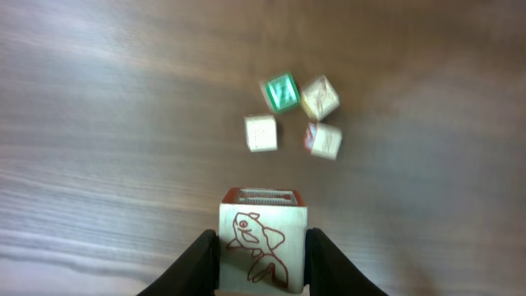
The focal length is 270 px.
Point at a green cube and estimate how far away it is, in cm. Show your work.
Position in the image: (280, 90)
Edges: (275, 78), (287, 109)
Span in the image = √((287 − 275)² + (109 − 78)²) = 33 px
Actual span ≈ 3.4 cm
Distance = focal length × actual span ÷ span in the image = 270 × 3.4 ÷ 33 = 27.8 cm
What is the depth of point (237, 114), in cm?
30.1
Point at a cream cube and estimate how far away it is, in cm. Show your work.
Position in the image: (261, 213)
Edges: (220, 239), (304, 242)
Span in the image = √((304 − 220)² + (242 − 239)²) = 84 px
Actual span ≈ 2.8 cm
Distance = focal length × actual span ÷ span in the image = 270 × 2.8 ÷ 84 = 9.0 cm
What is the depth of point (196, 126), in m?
0.30
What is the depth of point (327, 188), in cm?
33.4
